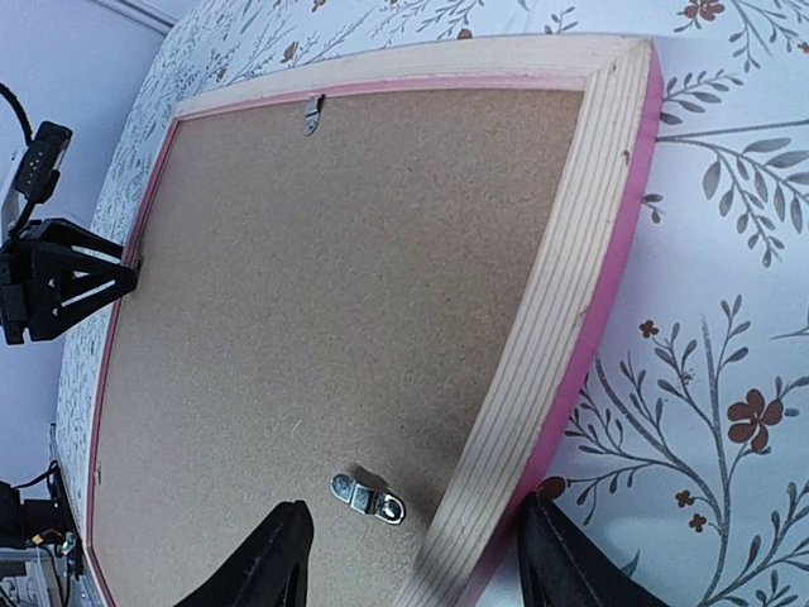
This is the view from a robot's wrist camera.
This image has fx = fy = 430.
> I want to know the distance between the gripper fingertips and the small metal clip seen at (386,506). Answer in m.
about 0.023 meters
